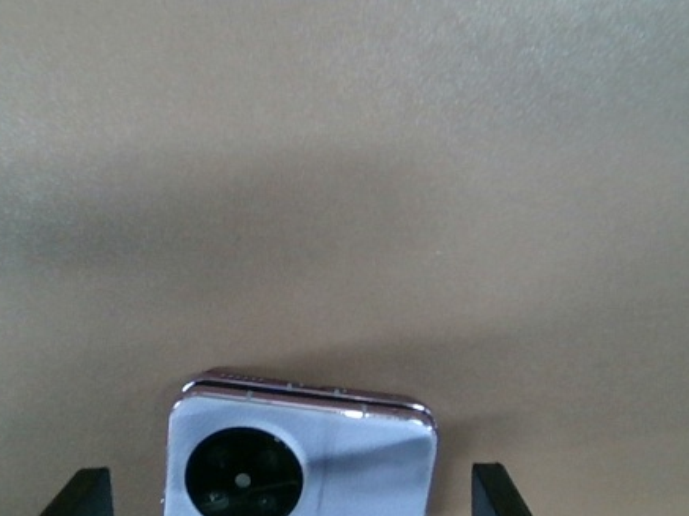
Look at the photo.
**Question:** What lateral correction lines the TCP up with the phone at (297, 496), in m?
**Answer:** Right by 0.001 m

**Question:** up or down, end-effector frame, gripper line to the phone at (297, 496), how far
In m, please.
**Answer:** Down by 0.007 m

